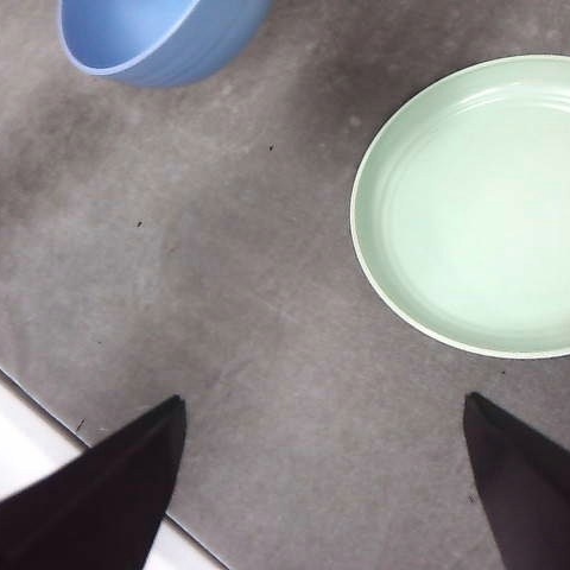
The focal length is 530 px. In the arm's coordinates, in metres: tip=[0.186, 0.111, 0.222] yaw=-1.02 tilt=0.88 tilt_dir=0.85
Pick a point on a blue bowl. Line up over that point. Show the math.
Blue bowl: at (133, 26)
Going straight down, the gripper lands at: (447, 490)
Error right in the picture ~ -0.157 m
Error up in the picture ~ 0.272 m
Picture right, in the arm's axes = (cos(yaw), sin(yaw)) = (cos(-1.02), sin(-1.02)) = (0.523, -0.852)
Picture up, in the arm's axes = (-sin(yaw), cos(yaw)) = (0.852, 0.523)
Move = error right * picture right + error up * picture up = -0.157 * (0.523, -0.852) + 0.272 * (0.852, 0.523) = (0.150, 0.276) m
Goal = tip + move = (0.186, 0.111) + (0.150, 0.276) = (0.336, 0.387) m
Distance to move = sqrt(0.150**2 + 0.276**2) = 0.314 m
Lined up before the move (within 0.02 m)? 0.314 >= 0.02, so no
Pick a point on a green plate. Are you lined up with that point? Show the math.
Green plate: at (524, 195)
Going straight down, the gripper lands at: (447, 490)
Error right in the picture ~ 0.065 m
Error up in the picture ~ 0.173 m
Picture right, in the arm's axes = (cos(yaw), sin(yaw)) = (cos(-1.02), sin(-1.02)) = (0.523, -0.852)
Picture up, in the arm's axes = (-sin(yaw), cos(yaw)) = (0.852, 0.523)
Move = error right * picture right + error up * picture up = 0.065 * (0.523, -0.852) + 0.173 * (0.852, 0.523) = (0.181, 0.035) m
Goal = tip + move = (0.186, 0.111) + (0.181, 0.035) = (0.367, 0.146) m
Distance to move = sqrt(0.181**2 + 0.035**2) = 0.184 m
Lined up (within 0.02 m)? 0.184 >= 0.02, so no
